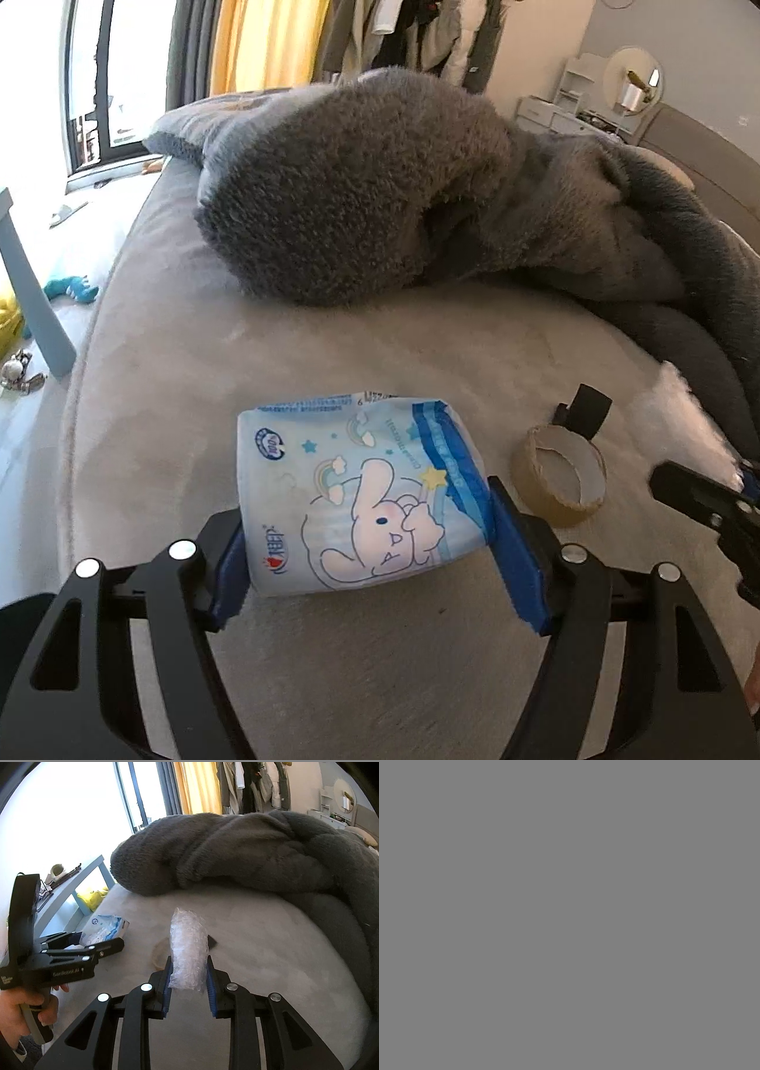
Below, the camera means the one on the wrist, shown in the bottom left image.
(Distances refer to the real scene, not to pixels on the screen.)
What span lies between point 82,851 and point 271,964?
1.631 m

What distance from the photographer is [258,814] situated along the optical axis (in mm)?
187

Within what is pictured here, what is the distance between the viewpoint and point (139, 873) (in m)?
0.229

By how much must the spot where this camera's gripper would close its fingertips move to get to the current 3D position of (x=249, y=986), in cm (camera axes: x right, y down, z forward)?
(6.7, 3.6, 1.6)

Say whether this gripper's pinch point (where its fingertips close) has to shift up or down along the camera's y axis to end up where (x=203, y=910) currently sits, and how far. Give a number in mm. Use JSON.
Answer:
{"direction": "up", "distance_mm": 57}

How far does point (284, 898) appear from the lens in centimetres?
23.6

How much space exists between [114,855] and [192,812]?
168.9cm

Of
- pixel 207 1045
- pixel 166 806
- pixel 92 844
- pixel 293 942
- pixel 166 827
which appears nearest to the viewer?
pixel 207 1045

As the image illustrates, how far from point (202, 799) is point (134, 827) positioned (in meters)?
1.188

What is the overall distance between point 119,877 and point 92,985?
0.196m

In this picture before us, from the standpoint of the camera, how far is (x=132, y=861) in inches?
8.55

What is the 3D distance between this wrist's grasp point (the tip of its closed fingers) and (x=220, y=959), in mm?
62

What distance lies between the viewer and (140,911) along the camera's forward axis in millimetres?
257

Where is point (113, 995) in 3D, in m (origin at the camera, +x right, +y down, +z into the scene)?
(-0.093, 0.090, 0.146)

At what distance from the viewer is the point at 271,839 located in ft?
0.620

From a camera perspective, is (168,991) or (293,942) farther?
(293,942)

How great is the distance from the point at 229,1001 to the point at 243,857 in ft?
0.634

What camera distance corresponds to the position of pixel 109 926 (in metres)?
0.186

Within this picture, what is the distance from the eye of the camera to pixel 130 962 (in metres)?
0.181

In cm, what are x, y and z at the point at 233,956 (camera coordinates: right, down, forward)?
(5.7, 4.3, 17.9)

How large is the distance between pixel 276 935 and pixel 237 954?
7.5 centimetres

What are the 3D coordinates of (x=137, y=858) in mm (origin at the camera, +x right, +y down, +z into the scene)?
(-87, -106, 213)

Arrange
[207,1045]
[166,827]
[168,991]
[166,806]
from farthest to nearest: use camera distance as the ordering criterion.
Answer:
[166,806]
[166,827]
[207,1045]
[168,991]

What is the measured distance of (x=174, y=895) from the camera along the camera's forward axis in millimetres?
283

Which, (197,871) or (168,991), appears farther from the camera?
(197,871)

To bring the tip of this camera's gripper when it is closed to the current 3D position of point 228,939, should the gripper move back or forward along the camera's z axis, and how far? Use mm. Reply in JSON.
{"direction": "forward", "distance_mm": 69}
